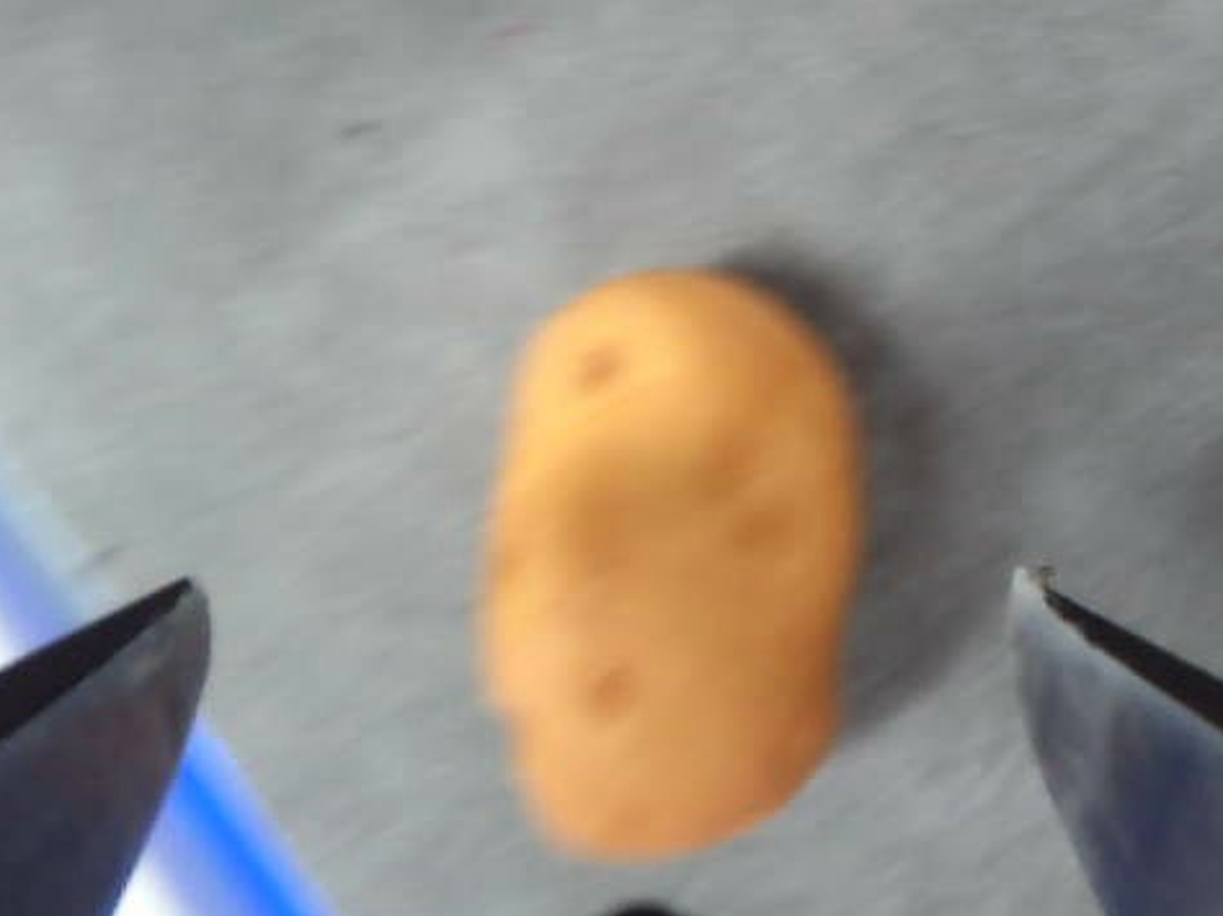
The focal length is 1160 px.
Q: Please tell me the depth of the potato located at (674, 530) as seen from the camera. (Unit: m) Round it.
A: Around 0.17 m.
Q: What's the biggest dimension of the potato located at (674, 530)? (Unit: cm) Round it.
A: 9 cm or so.
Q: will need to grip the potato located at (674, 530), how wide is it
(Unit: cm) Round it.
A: That'd be about 6 cm.
